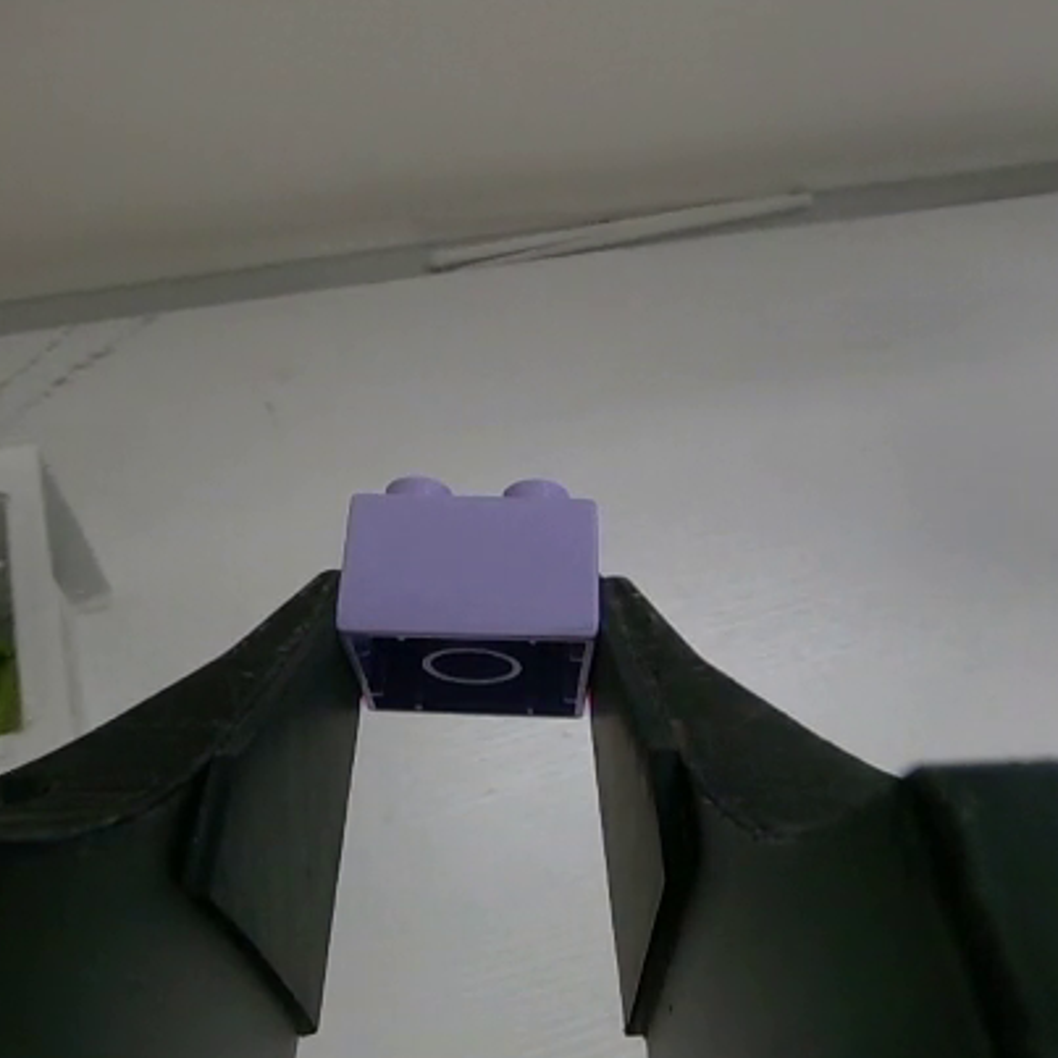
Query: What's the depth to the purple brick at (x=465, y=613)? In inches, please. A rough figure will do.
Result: Approx. 5 inches
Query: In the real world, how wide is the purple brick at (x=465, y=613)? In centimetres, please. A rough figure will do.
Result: Approx. 3 centimetres
